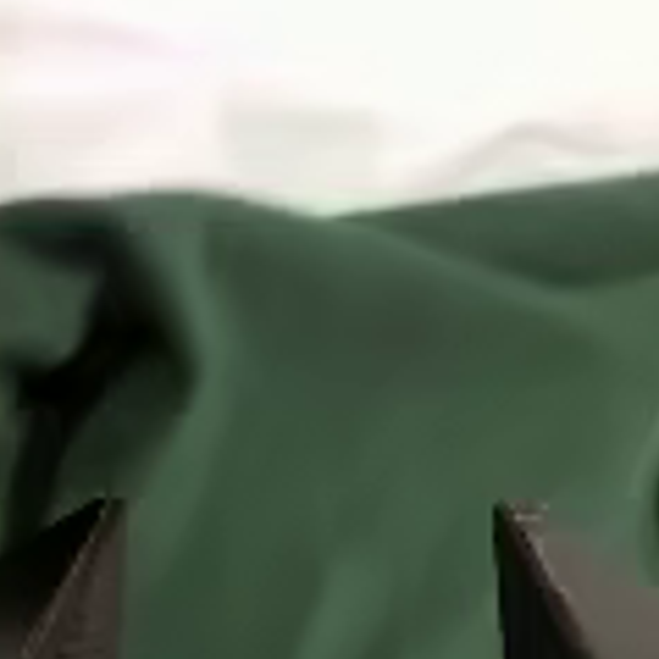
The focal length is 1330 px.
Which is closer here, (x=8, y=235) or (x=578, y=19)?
(x=8, y=235)

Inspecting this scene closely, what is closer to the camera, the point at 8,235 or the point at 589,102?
the point at 8,235

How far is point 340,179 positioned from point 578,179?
7.4 centimetres

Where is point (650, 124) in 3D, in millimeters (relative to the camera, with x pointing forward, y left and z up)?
(320, -77, 49)

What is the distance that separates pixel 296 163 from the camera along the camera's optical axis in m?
0.25

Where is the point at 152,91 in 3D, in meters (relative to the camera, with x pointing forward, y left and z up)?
(0.224, 0.030, 0.040)

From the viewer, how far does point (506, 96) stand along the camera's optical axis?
28.3 centimetres

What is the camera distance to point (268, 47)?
23.8cm

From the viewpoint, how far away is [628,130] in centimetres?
31.4

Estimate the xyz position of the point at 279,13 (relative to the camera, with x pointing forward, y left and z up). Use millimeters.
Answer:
(238, 9, 56)

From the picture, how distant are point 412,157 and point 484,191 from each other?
0.079 feet

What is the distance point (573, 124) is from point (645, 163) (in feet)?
0.10

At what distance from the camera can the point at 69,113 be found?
0.21 metres

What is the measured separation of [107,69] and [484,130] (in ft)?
0.31

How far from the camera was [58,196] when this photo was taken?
0.21 meters

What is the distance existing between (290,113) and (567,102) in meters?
0.08

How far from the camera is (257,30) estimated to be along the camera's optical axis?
0.23m

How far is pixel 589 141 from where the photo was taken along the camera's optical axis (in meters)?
0.30

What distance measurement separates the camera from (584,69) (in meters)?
0.30

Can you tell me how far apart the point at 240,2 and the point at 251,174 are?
30 mm
